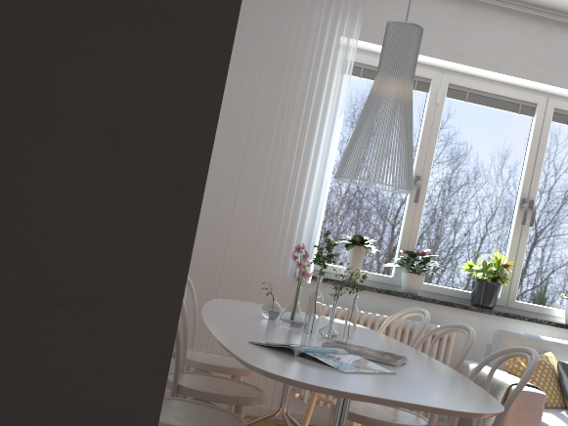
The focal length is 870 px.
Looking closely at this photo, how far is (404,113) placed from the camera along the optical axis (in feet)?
10.0

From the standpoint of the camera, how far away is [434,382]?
2678 millimetres

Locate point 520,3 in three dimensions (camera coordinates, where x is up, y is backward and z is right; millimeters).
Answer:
(1347, -5612, 1522)

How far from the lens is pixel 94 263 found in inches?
26.4

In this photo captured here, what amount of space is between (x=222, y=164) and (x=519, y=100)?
211 cm

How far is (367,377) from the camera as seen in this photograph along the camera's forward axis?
8.18 ft

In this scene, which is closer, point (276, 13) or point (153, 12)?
point (153, 12)

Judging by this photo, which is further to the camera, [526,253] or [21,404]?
[526,253]

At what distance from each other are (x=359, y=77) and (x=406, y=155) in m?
2.67

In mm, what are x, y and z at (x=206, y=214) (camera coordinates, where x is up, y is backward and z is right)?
(-10, -5327, -473)

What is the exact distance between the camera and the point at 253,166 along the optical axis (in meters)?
5.35

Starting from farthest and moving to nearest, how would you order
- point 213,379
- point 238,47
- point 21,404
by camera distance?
point 238,47 → point 213,379 → point 21,404

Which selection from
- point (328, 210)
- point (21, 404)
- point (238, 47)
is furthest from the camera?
point (328, 210)

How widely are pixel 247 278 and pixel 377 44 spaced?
1695 millimetres

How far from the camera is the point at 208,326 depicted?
9.80 feet

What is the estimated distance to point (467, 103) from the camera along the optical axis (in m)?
5.86

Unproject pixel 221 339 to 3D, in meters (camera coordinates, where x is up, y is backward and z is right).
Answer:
(-0.40, -2.71, -0.20)

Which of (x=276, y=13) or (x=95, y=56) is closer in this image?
(x=95, y=56)

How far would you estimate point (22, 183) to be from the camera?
67cm

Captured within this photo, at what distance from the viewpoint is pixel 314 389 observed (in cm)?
219

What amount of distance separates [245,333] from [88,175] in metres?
2.37

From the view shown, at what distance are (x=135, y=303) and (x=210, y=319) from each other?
2602 millimetres

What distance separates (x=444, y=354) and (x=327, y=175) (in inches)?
53.1
